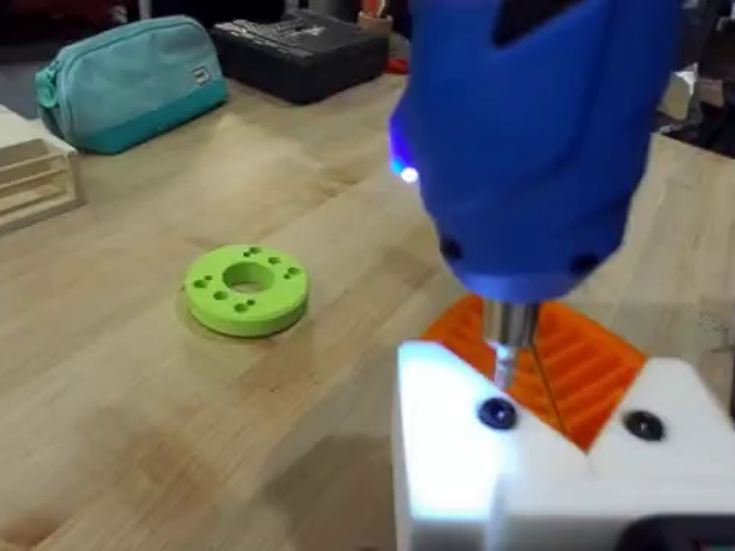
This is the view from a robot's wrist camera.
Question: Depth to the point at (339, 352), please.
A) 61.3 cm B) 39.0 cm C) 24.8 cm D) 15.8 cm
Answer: B

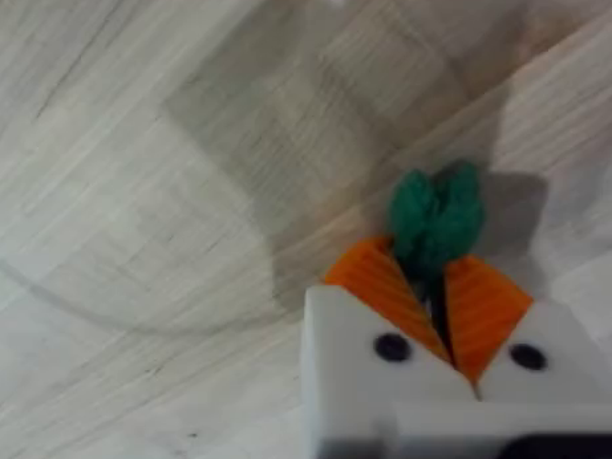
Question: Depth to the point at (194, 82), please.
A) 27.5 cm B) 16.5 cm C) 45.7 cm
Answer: B

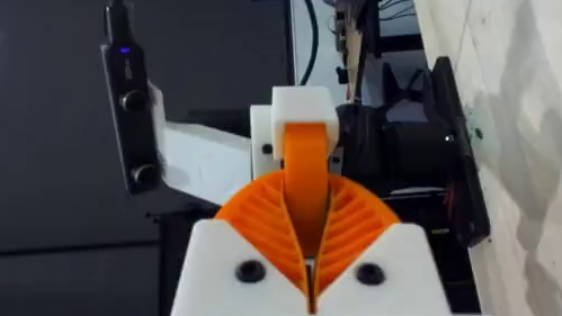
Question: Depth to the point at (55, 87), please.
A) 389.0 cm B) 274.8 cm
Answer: B

